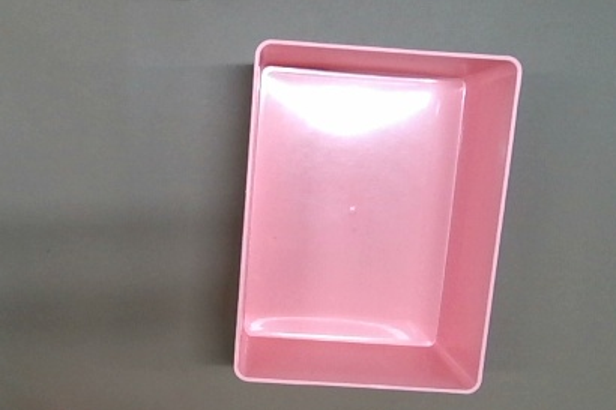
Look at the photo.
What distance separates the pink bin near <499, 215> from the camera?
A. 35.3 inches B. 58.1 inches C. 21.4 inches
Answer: C
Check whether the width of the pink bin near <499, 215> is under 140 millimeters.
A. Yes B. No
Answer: B
